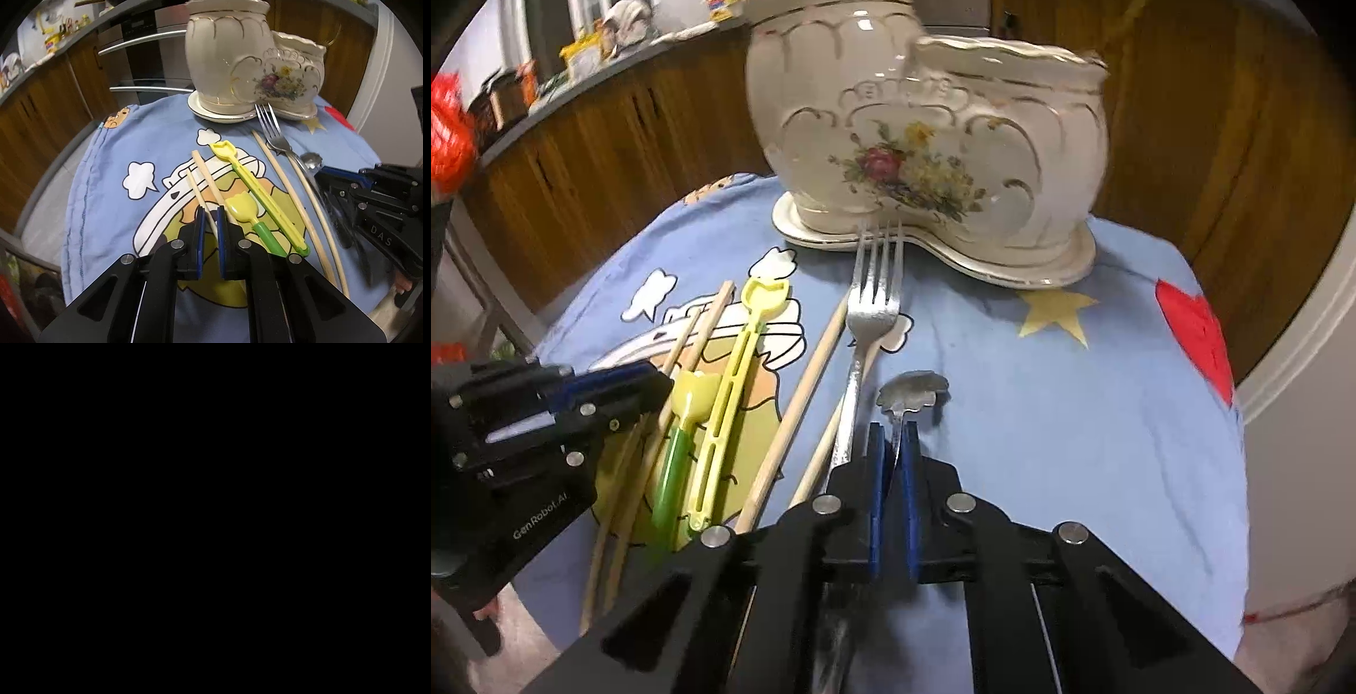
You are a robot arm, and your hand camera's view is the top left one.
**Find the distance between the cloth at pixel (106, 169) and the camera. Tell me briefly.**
Maybe 15.2 cm.

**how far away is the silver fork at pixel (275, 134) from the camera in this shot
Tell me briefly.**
17.3 cm, roughly.

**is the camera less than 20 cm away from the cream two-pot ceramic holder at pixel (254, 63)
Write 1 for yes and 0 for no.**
1

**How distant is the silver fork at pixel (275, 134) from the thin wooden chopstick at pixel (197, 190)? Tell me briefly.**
The distance is about 10.8 cm.

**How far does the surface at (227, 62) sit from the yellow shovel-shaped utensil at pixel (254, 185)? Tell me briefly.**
11.2 cm or so.

